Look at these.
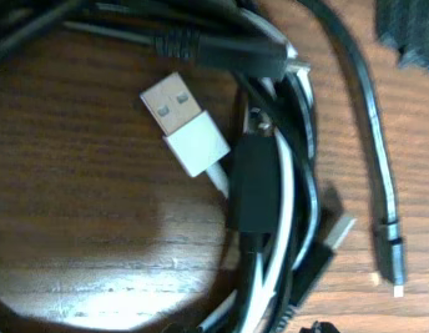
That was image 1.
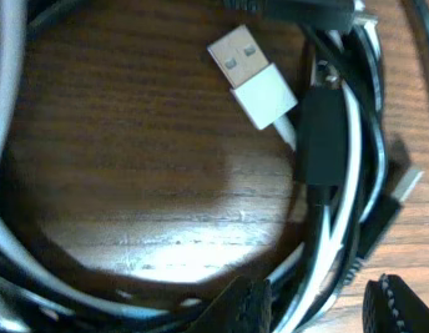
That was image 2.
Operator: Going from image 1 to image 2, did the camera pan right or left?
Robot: Left
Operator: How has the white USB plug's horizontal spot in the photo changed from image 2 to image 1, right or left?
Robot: Left
